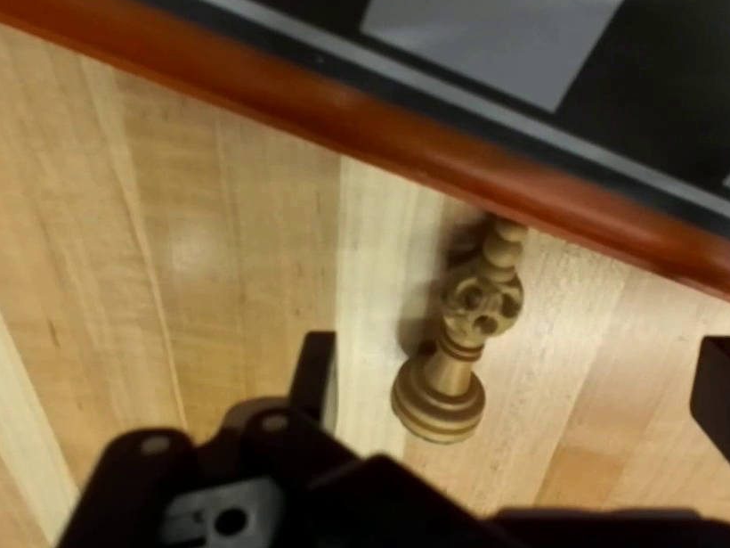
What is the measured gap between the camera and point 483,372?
202 millimetres

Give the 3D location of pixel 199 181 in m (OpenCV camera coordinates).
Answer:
(-0.042, -0.024, 0.170)

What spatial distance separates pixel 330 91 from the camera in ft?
0.424

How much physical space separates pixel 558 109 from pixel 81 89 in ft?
0.358

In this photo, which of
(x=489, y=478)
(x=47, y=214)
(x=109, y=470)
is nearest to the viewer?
(x=109, y=470)

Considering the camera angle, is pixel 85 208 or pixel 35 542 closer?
pixel 85 208

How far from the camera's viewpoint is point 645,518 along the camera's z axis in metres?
0.092

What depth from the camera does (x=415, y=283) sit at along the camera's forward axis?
183mm

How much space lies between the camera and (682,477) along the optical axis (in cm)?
22.3

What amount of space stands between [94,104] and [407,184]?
7.7 cm

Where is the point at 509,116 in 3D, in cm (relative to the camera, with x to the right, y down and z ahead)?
(2.8, -3.0, 12.5)

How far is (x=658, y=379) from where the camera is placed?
193 millimetres

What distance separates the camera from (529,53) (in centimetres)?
11.7

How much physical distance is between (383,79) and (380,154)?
0.066 feet

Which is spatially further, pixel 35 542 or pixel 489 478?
pixel 35 542

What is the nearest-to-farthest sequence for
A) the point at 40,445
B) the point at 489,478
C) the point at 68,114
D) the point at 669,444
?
the point at 68,114
the point at 669,444
the point at 489,478
the point at 40,445

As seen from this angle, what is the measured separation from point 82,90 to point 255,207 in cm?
4.8

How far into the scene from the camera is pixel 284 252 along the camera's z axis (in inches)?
7.14

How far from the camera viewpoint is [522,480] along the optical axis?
237 mm

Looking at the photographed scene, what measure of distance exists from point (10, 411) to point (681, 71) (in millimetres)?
244

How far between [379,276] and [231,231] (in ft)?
0.138

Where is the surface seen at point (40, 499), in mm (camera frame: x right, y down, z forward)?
(-139, 97, 287)
